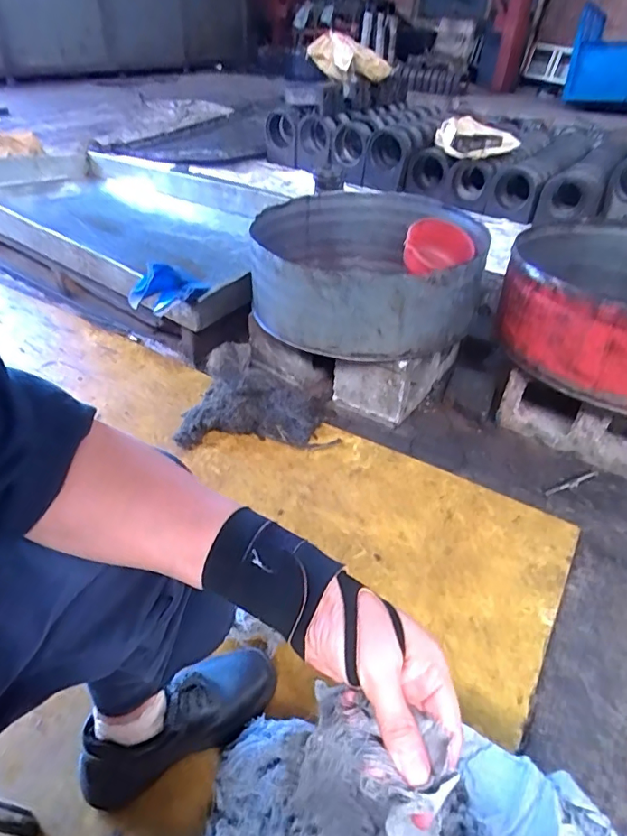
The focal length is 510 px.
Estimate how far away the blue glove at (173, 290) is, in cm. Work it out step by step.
Endpoints: (147, 266), (202, 295)
True span ≈ 15.1 cm
Span in pixels = √((202 − 147)² + (295 − 266)²) = 62 px
Depth = focal length × true span ÷ span in pixels = 510 × 15.1 ÷ 62 = 124.2 cm
